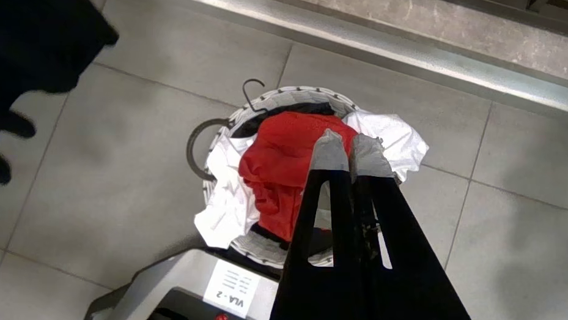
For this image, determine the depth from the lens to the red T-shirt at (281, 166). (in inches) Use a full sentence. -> In camera coordinates, the red T-shirt at (281, 166) has a depth of 27.3 in.
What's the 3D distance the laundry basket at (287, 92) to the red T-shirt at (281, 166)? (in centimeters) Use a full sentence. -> The direct distance between the laundry basket at (287, 92) and the red T-shirt at (281, 166) works out to 18.7 cm.
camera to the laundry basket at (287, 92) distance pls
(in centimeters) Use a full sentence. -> From where the picture was taken, the laundry basket at (287, 92) is about 80.8 cm away.
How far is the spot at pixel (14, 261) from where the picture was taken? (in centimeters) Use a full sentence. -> The camera is separated from the spot at pixel (14, 261) by 119.3 cm.
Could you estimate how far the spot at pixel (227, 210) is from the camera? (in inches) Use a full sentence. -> The distance from the camera to the spot at pixel (227, 210) is 30.2 in.
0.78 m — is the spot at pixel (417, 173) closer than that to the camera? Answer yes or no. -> No
